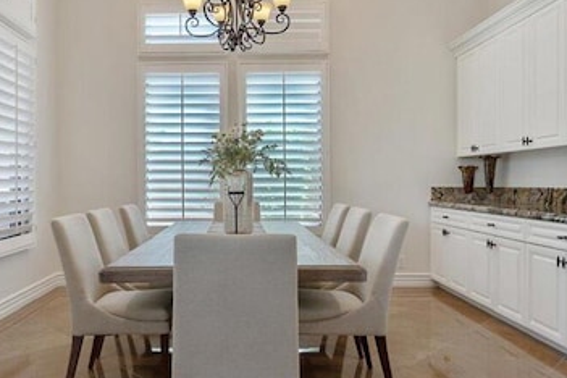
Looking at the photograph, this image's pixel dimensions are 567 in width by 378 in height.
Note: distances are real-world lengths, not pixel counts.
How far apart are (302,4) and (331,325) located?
372 centimetres

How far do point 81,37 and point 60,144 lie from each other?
118 centimetres

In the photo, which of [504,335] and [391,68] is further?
[391,68]

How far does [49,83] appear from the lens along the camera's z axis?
15.6ft

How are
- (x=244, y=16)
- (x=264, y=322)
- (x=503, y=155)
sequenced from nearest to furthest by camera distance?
(x=264, y=322) → (x=244, y=16) → (x=503, y=155)

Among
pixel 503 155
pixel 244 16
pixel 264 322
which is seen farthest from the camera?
pixel 503 155

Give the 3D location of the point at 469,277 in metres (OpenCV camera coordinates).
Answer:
(1.64, 0.79, 4.54)

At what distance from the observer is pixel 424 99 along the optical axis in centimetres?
531

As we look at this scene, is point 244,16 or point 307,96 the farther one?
point 307,96

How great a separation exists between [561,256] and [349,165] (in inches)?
90.3

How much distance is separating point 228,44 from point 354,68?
7.05ft

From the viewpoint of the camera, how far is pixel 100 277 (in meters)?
2.07

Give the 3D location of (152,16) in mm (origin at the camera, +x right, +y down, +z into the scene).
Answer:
(-1414, -1847, 4981)

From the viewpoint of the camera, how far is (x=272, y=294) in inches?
72.6

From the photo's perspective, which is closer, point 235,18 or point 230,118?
point 235,18

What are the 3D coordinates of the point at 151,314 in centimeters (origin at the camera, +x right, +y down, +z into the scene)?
(-69, 65, 243)

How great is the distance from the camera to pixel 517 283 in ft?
12.6

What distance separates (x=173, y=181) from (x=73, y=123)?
1288 millimetres

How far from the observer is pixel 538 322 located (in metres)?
3.62

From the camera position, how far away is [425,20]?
5.29 meters

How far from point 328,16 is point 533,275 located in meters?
3.15

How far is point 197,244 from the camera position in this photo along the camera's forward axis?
70.7 inches

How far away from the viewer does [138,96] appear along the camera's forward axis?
498cm
